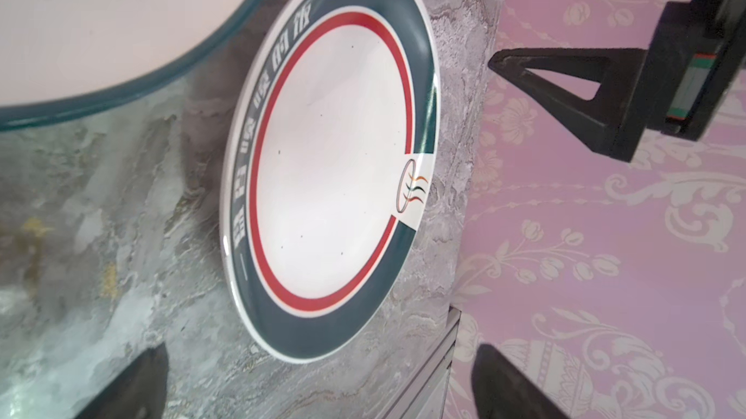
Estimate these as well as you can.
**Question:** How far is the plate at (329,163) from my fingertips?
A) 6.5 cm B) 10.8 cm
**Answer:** B

